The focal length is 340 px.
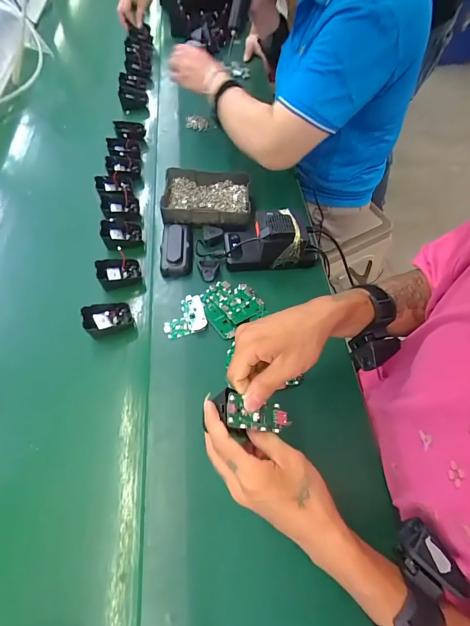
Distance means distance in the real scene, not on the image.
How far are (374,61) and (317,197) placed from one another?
286mm

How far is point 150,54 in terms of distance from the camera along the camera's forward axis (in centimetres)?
102.7

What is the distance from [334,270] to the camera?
1.004m

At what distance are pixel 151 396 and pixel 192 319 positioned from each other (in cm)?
12.9

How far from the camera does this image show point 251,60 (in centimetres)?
100.3

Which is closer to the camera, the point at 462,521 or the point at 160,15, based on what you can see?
the point at 462,521

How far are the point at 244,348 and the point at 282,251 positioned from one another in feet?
0.887

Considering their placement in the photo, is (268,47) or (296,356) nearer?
(296,356)

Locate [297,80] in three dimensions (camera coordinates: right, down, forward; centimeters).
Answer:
(10.7, -39.5, 56.9)

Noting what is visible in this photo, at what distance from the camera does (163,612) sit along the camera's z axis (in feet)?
1.109

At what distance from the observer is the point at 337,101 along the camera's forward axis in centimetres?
56.0

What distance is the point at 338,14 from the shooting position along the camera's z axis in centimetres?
52.5

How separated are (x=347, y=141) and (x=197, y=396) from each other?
0.579 meters

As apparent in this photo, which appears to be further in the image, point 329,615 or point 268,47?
point 268,47

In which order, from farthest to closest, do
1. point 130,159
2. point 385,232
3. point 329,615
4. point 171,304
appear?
point 385,232, point 130,159, point 171,304, point 329,615

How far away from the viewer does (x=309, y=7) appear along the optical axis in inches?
23.74

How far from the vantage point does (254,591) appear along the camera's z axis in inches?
14.33

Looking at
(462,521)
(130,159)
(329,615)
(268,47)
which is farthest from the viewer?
(268,47)

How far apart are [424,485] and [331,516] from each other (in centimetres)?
10.2

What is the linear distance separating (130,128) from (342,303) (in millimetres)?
691

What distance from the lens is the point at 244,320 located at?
1.697ft

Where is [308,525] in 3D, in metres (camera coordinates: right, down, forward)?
(0.063, 0.183, 0.288)

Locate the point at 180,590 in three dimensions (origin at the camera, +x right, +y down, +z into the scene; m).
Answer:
(-0.057, 0.291, 0.352)
